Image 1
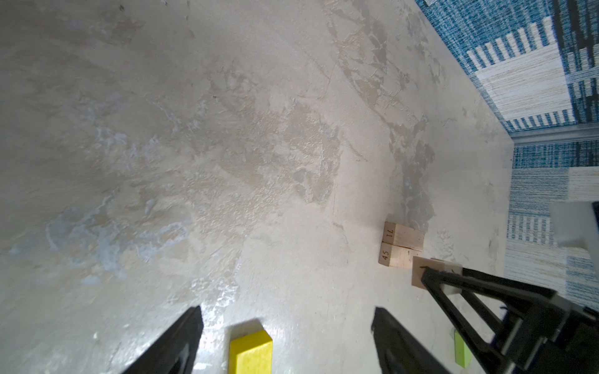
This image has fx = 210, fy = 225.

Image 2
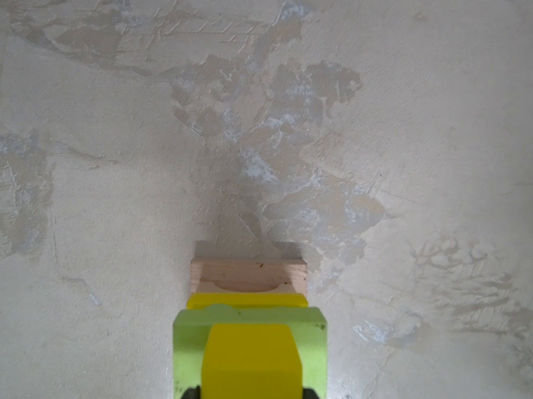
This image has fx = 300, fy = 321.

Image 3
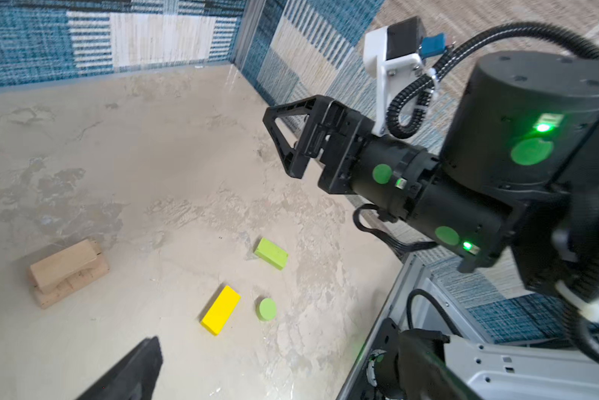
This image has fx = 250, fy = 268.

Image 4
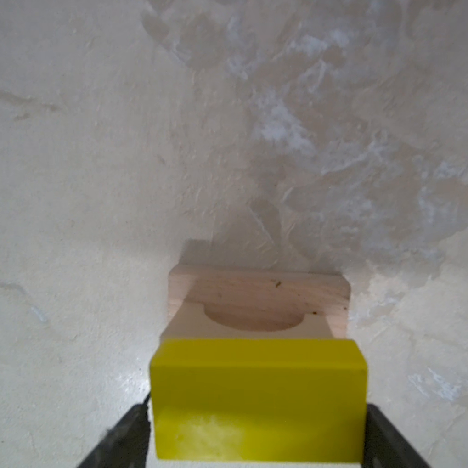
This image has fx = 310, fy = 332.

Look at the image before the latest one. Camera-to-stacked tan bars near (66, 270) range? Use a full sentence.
The camera is separated from the stacked tan bars near (66, 270) by 30.6 cm.
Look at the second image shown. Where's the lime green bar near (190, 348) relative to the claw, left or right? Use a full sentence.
With respect to the fingers, the lime green bar near (190, 348) is located on the left.
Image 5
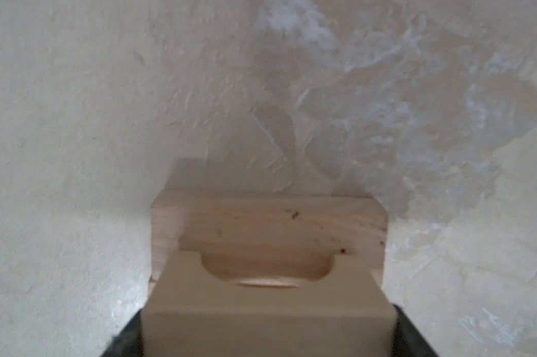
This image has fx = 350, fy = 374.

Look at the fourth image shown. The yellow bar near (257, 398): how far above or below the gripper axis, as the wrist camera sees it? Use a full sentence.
In the wrist camera image, the vertical offset of the yellow bar near (257, 398) from the gripper's pointing line is 1.4 cm up.
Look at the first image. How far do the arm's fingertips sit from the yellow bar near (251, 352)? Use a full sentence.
From the end effector fingertips to the yellow bar near (251, 352) it is 9.5 cm.
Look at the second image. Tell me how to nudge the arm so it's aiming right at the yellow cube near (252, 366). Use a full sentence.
Depth aside, aligning with the yellow cube near (252, 366) needs a move of 0.1 cm right and 1.1 cm up.
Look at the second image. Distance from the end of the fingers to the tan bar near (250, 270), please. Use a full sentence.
The tan bar near (250, 270) sits 9.7 cm from the gripper's fingertips.
